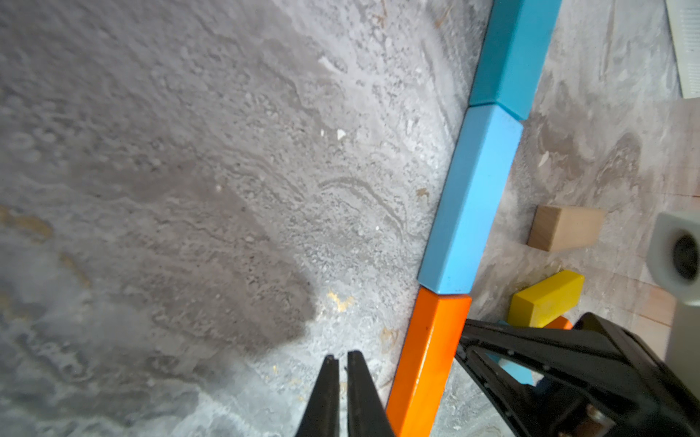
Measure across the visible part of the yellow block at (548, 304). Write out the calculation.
Real span ≈ 3.3 cm
Edge pixels: (537, 283), (555, 318)
Span in pixels = √((555 - 537)² + (318 - 283)²) = 39 px
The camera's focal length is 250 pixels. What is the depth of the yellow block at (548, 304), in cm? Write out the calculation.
Depth = focal length × real span / span in pixels = 250 × 3.3 / 39 = 21.2 cm
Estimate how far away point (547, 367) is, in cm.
12.1
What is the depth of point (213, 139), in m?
0.072
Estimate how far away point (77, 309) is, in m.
0.066
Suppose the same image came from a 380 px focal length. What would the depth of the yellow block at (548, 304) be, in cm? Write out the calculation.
Depth = focal length × real span / span in pixels = 380 × 3.3 / 39 = 32.2 cm
